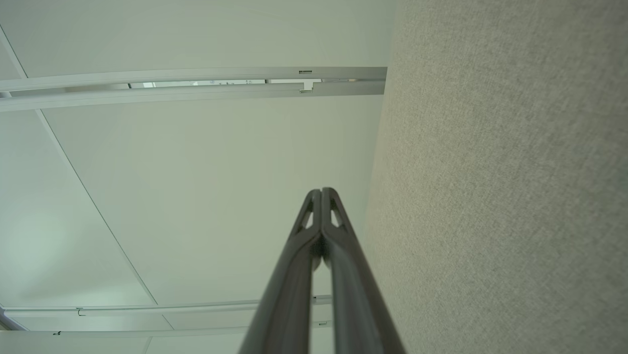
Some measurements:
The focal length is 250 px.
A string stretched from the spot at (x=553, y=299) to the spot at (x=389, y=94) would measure 11.8 inches.
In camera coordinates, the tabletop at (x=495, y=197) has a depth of 6.4 inches.
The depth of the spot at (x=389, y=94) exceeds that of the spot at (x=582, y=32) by 10.1 inches.
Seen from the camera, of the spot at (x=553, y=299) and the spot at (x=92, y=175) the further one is the spot at (x=92, y=175).
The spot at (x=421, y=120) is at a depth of 10.0 inches.
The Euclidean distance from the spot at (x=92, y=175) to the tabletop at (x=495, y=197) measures 39.0 inches.
